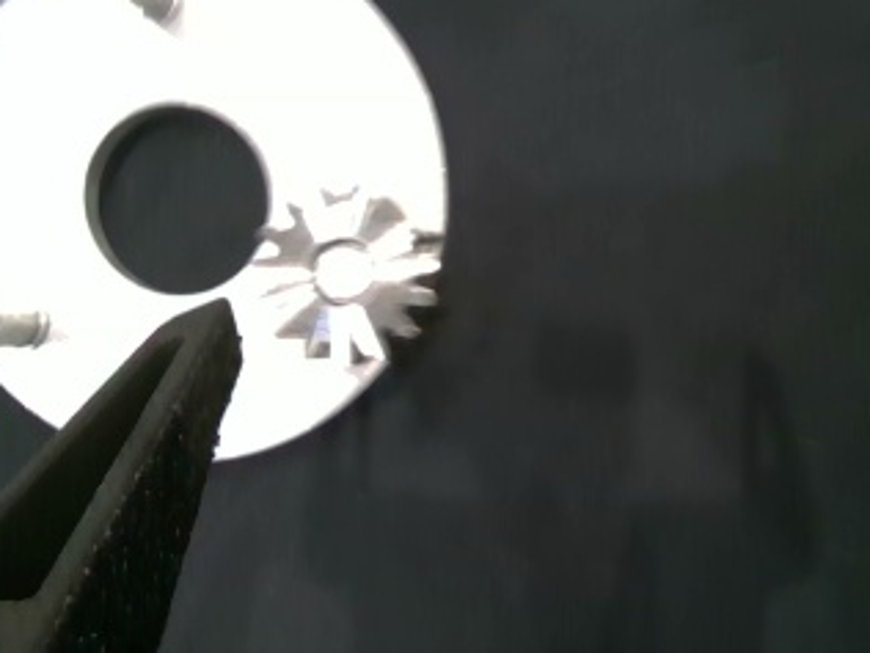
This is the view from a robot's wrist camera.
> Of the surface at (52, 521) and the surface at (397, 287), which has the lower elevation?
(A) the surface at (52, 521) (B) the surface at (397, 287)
B
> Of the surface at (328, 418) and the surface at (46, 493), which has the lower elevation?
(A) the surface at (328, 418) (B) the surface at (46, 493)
A
